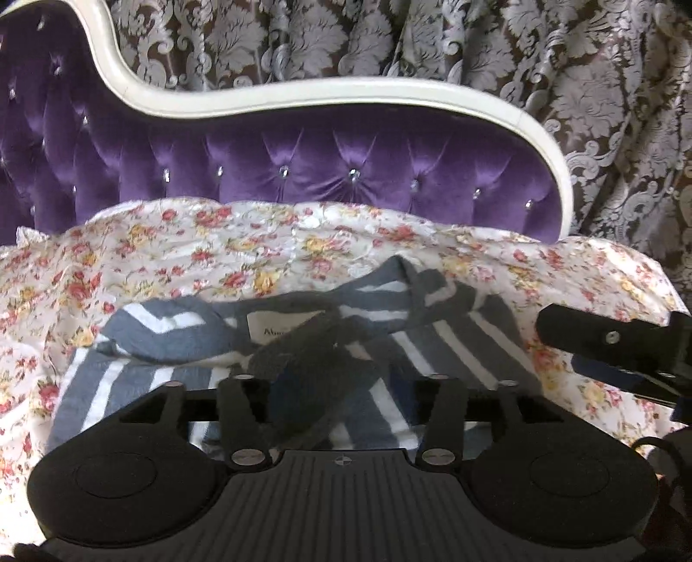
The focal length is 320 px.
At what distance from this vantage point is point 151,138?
1.275 feet

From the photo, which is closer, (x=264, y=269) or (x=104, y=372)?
(x=104, y=372)

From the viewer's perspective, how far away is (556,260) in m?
0.41

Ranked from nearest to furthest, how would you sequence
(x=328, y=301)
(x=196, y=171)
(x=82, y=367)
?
(x=82, y=367) < (x=328, y=301) < (x=196, y=171)

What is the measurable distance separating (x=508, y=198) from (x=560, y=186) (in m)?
0.13

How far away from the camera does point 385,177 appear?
0.41m

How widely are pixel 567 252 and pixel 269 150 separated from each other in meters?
0.49

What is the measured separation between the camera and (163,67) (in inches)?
13.96

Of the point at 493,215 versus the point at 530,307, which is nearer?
the point at 530,307

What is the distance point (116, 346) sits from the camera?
8.25 inches

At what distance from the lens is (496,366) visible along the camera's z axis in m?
0.24

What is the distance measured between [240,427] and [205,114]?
46.6cm

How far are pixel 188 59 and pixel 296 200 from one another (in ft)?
1.03

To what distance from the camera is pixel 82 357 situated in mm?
181

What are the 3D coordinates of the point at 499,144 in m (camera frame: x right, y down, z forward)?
(0.227, -0.209, 0.392)

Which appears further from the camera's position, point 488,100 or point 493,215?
point 493,215

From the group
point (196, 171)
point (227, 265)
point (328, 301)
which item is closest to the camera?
point (328, 301)

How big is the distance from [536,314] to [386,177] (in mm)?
259

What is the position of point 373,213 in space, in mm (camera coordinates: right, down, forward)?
(43, -101, 424)

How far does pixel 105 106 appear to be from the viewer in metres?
0.35

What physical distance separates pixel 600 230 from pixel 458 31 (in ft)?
1.54

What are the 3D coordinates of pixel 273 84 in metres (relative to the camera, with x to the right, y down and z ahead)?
(-0.098, -0.291, 0.384)

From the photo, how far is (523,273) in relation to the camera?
359 millimetres
